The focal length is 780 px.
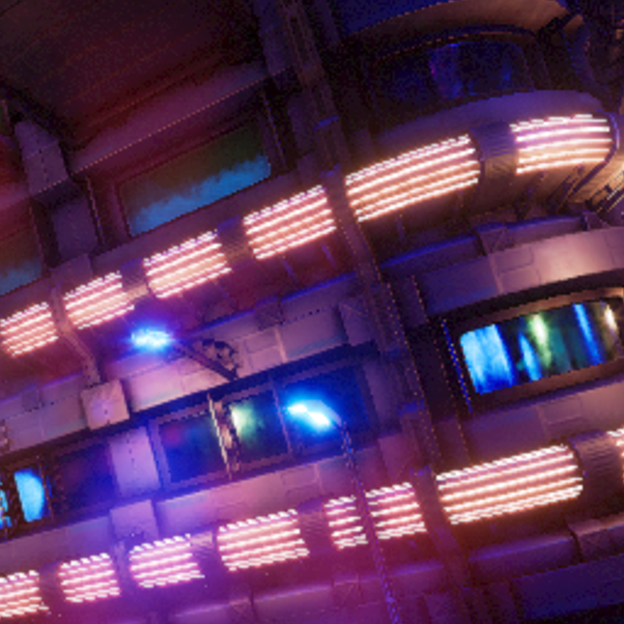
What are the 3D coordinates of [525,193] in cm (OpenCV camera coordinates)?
(309, -170, 1327)

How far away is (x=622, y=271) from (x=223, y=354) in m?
6.36

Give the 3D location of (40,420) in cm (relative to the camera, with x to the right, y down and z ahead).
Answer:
(-525, 209, 1425)

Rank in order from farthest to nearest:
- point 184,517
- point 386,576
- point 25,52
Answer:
point 184,517 > point 25,52 > point 386,576

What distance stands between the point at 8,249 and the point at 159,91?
4.68 metres

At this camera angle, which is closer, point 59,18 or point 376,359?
point 59,18

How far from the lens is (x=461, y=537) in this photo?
12.3 meters

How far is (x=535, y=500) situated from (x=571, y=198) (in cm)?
518

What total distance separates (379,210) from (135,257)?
4.47m

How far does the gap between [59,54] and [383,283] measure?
249 inches

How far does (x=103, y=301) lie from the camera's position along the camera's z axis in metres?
13.2

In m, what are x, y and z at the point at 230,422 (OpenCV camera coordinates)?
(-1.51, 2.02, 13.84)

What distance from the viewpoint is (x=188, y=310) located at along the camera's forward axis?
43.9ft

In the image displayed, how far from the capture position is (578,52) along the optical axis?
16.0m

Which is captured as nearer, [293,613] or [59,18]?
[59,18]

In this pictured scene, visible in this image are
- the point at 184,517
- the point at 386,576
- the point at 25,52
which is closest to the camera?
the point at 386,576

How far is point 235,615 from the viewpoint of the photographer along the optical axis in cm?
1273

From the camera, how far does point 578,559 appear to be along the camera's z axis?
39.6ft

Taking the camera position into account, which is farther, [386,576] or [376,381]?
[376,381]

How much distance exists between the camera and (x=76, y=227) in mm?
14939

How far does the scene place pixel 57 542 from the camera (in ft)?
45.5

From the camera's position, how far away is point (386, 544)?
12.2 metres

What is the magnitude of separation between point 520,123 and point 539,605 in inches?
277
